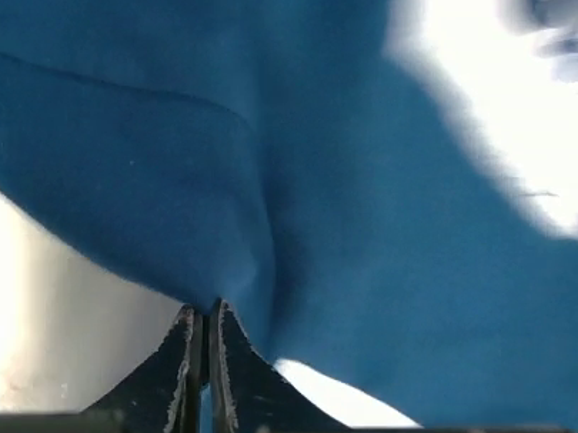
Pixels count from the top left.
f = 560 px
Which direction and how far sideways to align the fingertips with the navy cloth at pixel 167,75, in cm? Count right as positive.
-1.3
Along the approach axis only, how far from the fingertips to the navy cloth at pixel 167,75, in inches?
3.2
